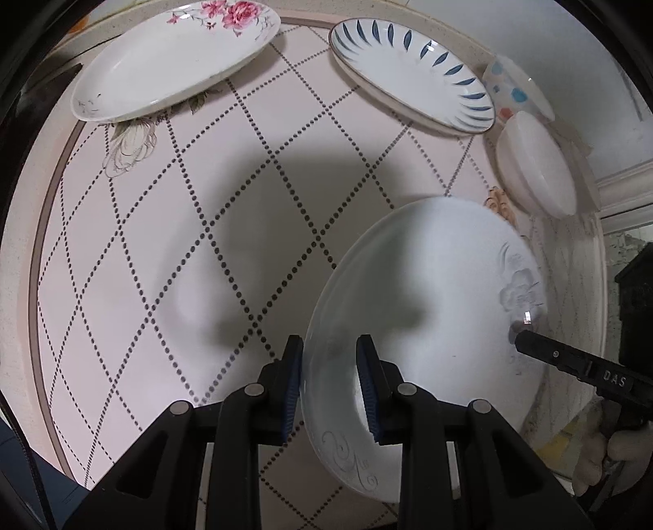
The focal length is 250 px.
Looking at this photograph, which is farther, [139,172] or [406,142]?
[406,142]

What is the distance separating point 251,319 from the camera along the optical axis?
6.70 inches

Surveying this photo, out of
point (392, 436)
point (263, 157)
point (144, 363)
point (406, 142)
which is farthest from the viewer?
point (406, 142)

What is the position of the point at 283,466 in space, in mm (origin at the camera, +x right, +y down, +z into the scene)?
(-35, 154, 159)

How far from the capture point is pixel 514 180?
0.22 metres

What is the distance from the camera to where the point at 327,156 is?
0.20 meters

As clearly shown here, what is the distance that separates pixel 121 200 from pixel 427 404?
0.24 meters

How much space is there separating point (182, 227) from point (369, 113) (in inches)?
8.06

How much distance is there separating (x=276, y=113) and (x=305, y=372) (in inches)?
8.35

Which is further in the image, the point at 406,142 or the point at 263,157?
the point at 406,142

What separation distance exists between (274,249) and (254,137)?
0.332 ft

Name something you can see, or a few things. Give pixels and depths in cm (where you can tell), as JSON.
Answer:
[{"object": "dotted cup", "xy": [514, 89]}, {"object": "pink patterned tablecloth", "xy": [163, 265], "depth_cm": 15.7}, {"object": "white bowl", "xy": [534, 163]}, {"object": "large white plate", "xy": [428, 293]}, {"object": "blue-leaf plate", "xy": [408, 69], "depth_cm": 24.6}, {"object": "rose-patterned plate", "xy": [175, 65]}]

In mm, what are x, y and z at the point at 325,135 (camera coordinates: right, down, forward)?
(-2, -125, 201)

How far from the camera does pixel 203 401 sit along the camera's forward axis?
0.15 metres

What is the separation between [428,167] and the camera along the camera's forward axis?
22.3 centimetres

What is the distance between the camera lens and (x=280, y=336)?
0.17m

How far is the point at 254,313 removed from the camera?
0.17m

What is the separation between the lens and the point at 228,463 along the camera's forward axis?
0.146 ft
